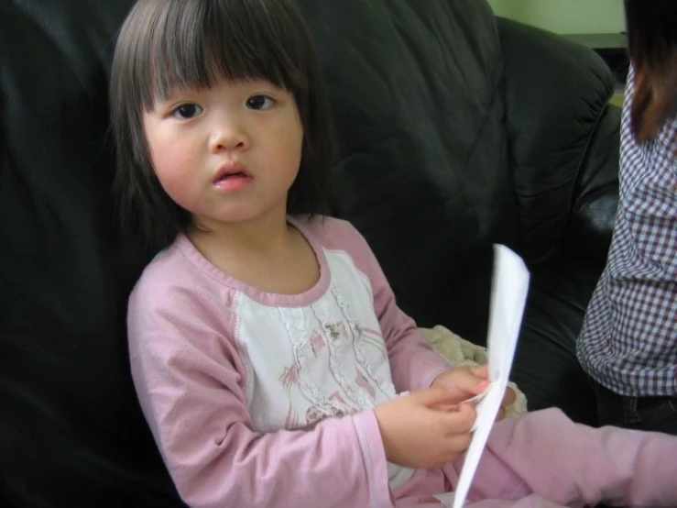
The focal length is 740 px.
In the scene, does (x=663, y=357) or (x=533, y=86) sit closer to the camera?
(x=663, y=357)

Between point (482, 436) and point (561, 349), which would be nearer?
point (482, 436)

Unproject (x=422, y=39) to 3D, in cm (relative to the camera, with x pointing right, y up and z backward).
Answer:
(16, 40, -137)

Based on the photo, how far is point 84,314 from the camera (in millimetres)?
815

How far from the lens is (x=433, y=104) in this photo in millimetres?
1344

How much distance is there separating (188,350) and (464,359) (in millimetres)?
525

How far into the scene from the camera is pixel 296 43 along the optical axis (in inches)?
34.2

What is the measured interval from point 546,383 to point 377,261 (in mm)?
373

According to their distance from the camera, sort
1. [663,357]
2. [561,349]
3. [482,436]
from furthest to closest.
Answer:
[561,349]
[663,357]
[482,436]

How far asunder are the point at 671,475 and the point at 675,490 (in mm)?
17

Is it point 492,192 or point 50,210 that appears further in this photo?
point 492,192

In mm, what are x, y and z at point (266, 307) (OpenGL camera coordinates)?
(-84, -62, -856)

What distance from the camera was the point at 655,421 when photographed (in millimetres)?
1036

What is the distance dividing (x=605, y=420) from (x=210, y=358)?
0.67 meters

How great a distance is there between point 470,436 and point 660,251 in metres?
0.43

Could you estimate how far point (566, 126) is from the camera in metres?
1.50

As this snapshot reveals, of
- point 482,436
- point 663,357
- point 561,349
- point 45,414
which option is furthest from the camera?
point 561,349

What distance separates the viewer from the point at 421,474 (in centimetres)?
89

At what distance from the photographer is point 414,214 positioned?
1.27 meters

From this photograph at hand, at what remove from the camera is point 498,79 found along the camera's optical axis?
152 cm

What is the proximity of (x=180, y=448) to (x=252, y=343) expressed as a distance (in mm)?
139

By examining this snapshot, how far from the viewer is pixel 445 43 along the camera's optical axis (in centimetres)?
142

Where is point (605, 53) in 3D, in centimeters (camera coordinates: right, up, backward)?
(86, 65, -238)
